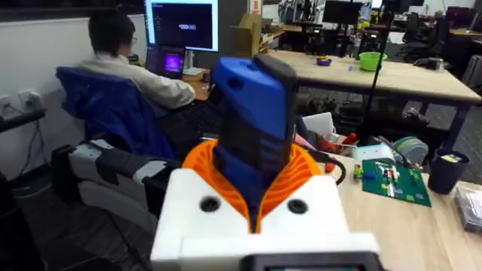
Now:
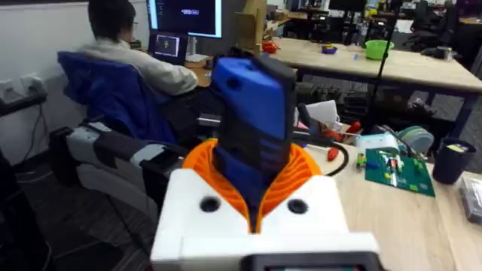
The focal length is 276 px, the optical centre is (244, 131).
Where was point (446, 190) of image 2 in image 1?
[442, 200]
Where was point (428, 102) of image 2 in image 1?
[422, 111]
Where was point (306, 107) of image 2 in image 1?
[303, 119]
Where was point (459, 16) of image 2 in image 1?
[449, 27]
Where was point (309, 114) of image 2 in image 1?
[306, 126]
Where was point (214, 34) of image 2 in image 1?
[211, 48]
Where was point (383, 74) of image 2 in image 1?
[377, 84]
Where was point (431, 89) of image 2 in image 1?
[425, 99]
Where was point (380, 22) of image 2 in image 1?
[373, 35]
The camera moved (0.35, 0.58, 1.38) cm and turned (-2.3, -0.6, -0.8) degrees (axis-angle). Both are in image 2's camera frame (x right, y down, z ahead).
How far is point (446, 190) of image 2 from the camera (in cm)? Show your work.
In image 1: (442, 200)
Lens distortion: small
Without the rotation = (442, 200) rotated by (2.3, 0.6, 0.8) degrees = (444, 192)
Shift in x = 444 - 446 = -2 px, too small to triangulate
Depth ~ 69.1 cm
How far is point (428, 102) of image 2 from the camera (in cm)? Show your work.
In image 1: (422, 111)
Lens distortion: small
Without the rotation = (422, 111) rotated by (2.3, 0.6, 0.8) degrees = (427, 102)
Shift in x = 427 - 428 = -1 px, too small to triangulate
Depth ~ 278.6 cm
